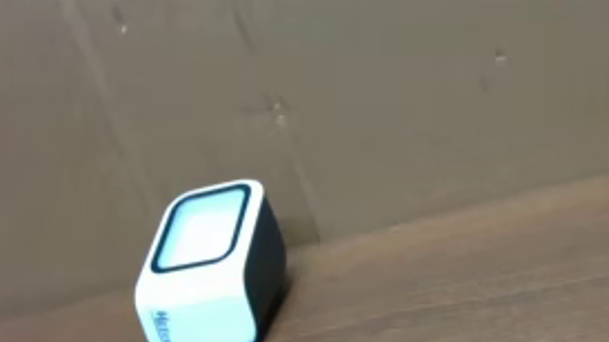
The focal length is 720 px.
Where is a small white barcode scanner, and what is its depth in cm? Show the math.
Location: (216, 263)
Edge pixels: (138, 282), (285, 258)
Span in pixels = sqrt((285 - 138)**2 + (282 - 258)**2) = 149 px
Actual span ~ 11.3 cm
Distance = focal length * actual span / span in pixels = 720 * 11.3 / 149 = 54.6 cm
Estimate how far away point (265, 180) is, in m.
0.649
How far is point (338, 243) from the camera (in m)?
0.650
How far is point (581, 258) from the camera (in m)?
0.504
